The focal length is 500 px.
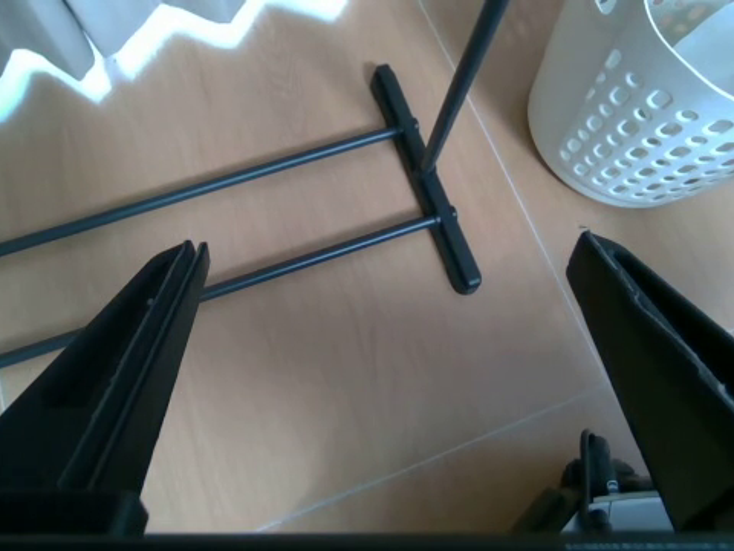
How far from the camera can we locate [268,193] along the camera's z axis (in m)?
0.768

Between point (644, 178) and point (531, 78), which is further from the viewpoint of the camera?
point (531, 78)

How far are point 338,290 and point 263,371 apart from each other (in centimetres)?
15.8

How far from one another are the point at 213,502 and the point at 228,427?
0.321 feet

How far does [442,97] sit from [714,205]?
0.474m

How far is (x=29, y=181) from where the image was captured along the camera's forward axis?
29.07 inches

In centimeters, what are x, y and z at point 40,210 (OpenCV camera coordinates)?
(-49.2, -9.8, 72.9)

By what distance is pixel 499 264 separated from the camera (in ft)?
2.519

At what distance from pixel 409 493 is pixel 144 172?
61.2cm

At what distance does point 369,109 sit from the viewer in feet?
2.685

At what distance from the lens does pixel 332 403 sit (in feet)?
2.293

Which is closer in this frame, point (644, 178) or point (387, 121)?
point (644, 178)

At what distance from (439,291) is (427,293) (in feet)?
0.061

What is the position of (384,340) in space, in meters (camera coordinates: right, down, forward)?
(0.024, 0.094, 0.726)

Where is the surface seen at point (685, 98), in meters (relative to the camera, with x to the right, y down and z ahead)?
(0.329, -0.183, 0.523)

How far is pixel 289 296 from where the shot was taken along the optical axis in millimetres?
731

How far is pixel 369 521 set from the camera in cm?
66.5

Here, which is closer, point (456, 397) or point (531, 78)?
point (456, 397)

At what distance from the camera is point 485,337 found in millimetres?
738

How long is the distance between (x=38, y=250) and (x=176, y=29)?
0.425 metres

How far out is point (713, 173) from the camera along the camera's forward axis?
24.82 inches
